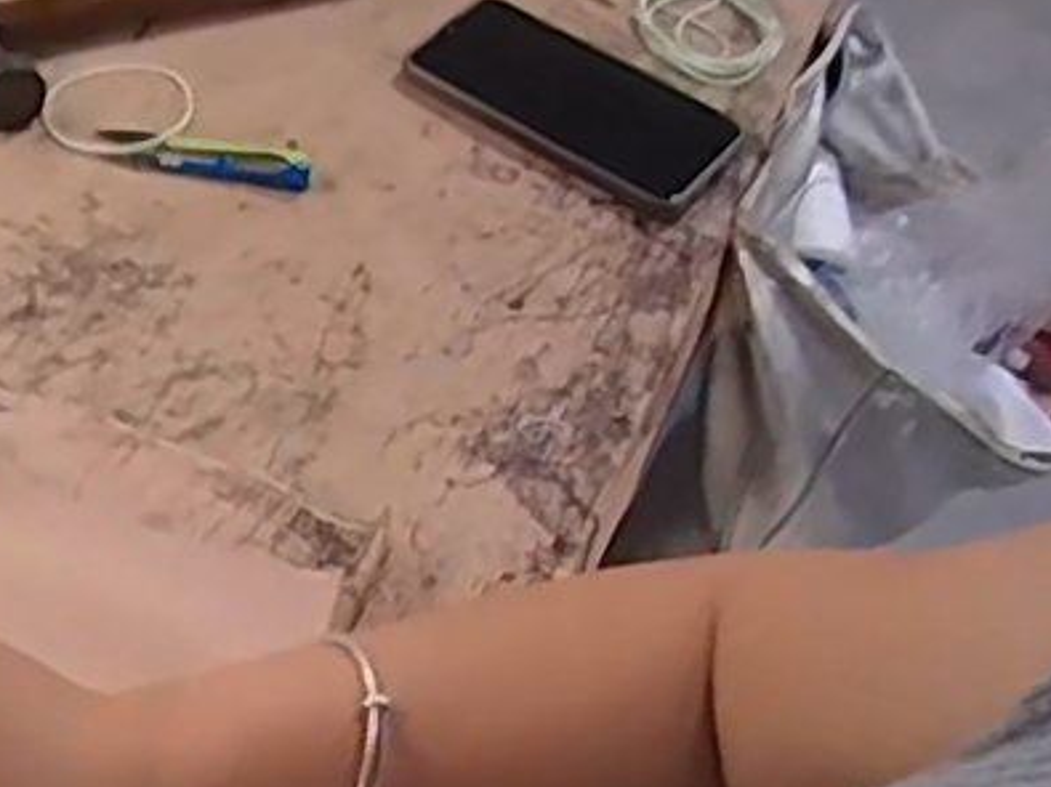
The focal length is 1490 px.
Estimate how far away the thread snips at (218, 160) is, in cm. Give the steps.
Edge pixels: (105, 139), (314, 165)
True size ≈ 9.6 cm
Apparent size = √((314 − 105)² + (165 − 139)²) = 211 px
Distance from the camera = focal length × true size ÷ apparent size = 1490 × 9.6 ÷ 211 = 67.8 cm
